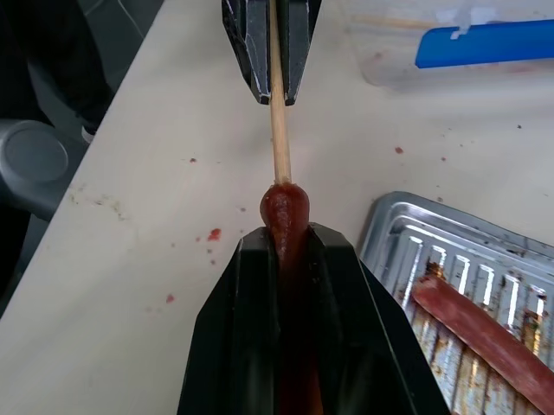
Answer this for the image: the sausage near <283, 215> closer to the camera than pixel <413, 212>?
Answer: yes
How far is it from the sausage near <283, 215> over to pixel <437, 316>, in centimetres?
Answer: I'd say 12 cm.
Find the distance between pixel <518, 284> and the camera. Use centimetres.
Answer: Looks like 17 cm.
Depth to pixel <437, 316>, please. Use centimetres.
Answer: About 16 cm.
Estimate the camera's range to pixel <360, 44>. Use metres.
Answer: Depth: 0.25 m.
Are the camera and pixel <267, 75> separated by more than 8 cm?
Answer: yes
